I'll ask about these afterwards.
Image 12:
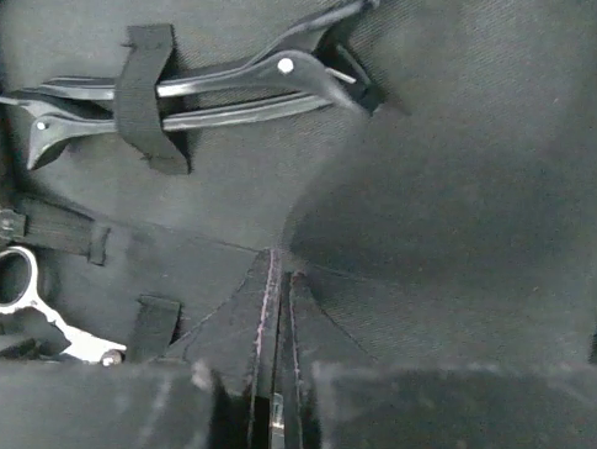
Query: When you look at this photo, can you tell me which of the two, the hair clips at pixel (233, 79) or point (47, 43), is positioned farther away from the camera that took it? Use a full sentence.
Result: As for the hair clips at pixel (233, 79) and point (47, 43), the farther away is point (47, 43).
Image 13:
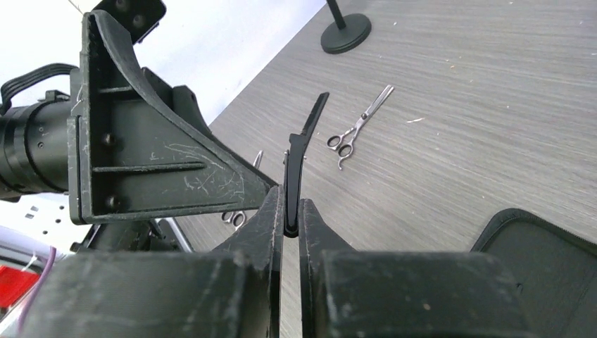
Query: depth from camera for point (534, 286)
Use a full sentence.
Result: In this image, the depth of point (534, 286) is roughly 10.5 inches.
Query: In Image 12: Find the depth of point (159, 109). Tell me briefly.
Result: In camera coordinates, point (159, 109) has a depth of 5.9 inches.
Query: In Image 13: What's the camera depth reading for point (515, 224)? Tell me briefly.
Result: The z-distance from the camera to point (515, 224) is 11.3 inches.
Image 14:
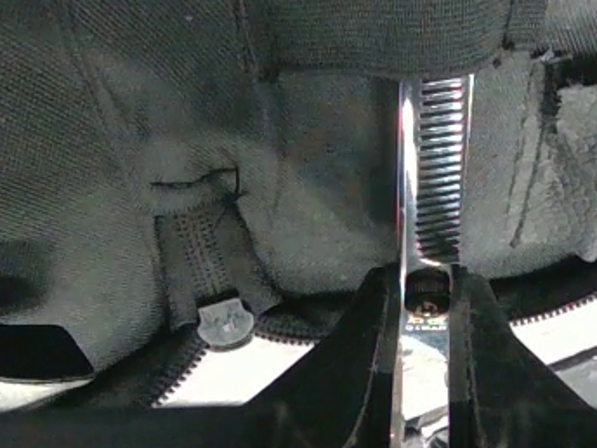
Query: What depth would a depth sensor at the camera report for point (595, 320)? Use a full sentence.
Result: In this image, the depth of point (595, 320) is roughly 8.2 inches.
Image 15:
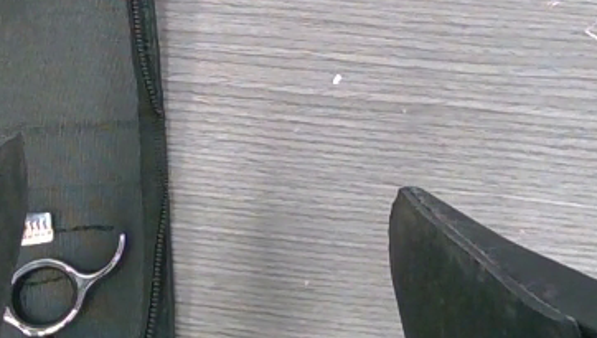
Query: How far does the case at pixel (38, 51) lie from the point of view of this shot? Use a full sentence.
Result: The camera sees the case at pixel (38, 51) at a depth of 9.7 inches.
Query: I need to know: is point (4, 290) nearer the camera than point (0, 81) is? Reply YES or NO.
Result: YES.
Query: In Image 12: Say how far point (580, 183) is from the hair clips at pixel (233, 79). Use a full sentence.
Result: Point (580, 183) and the hair clips at pixel (233, 79) are 3.5 inches apart.
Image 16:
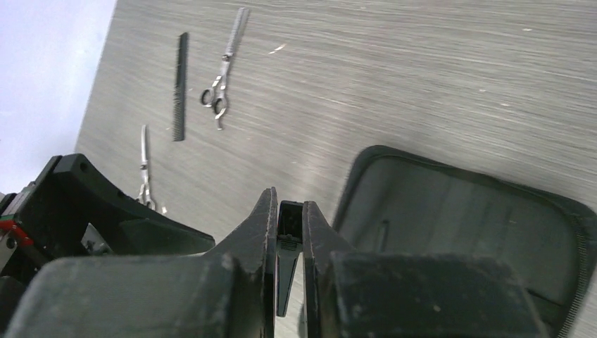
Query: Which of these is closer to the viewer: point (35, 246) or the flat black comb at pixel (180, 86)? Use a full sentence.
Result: Out of point (35, 246) and the flat black comb at pixel (180, 86), closest to the camera is point (35, 246).
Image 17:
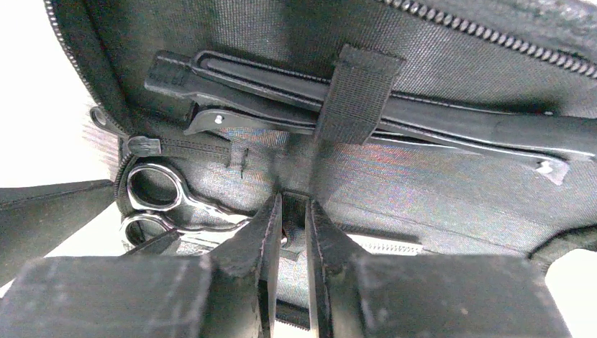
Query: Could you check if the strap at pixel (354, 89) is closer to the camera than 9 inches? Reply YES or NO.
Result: YES.
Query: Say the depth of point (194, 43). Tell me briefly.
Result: From the lens, point (194, 43) is about 4.0 inches away.
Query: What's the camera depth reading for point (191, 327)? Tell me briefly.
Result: The z-distance from the camera to point (191, 327) is 1.3 inches.
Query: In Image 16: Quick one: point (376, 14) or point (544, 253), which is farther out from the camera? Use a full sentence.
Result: Looking at point (544, 253) and point (376, 14), the one further back is point (376, 14).
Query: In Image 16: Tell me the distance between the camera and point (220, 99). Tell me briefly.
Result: The z-distance from the camera to point (220, 99) is 16.6 inches.
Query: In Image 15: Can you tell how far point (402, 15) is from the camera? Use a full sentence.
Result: Relative to the camera, point (402, 15) sits at a depth of 10.6 inches.
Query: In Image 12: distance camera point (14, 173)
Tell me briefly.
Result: Along the camera's viewing axis, point (14, 173) is 7.7 inches out.
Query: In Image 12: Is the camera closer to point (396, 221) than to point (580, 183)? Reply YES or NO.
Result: NO.
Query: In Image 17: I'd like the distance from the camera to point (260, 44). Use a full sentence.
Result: Seen from the camera, point (260, 44) lies at a depth of 3.9 inches.
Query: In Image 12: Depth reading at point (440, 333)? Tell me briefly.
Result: Point (440, 333) lies at roughly 5.9 inches from the camera.
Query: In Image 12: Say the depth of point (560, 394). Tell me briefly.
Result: Point (560, 394) sits 1.3 inches from the camera.
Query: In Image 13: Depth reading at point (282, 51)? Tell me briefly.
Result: The camera is separated from point (282, 51) by 28.9 inches.
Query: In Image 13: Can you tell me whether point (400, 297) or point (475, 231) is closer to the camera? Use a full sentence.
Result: Looking at point (400, 297) and point (475, 231), the camera sits closer to point (400, 297).
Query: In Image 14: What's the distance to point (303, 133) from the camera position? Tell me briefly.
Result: The distance from the camera to point (303, 133) is 4.9 inches.
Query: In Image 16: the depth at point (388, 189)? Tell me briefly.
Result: Point (388, 189) sits 11.0 inches from the camera.
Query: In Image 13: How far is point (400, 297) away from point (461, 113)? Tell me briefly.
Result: The distance of point (400, 297) from point (461, 113) is about 17.5 inches.
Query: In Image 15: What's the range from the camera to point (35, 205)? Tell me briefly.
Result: The distance between the lens and point (35, 205) is 9.5 inches.
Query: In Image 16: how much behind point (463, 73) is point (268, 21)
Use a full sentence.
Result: Subtracting the depth of point (463, 73) from that of point (268, 21) gives 4.6 inches.
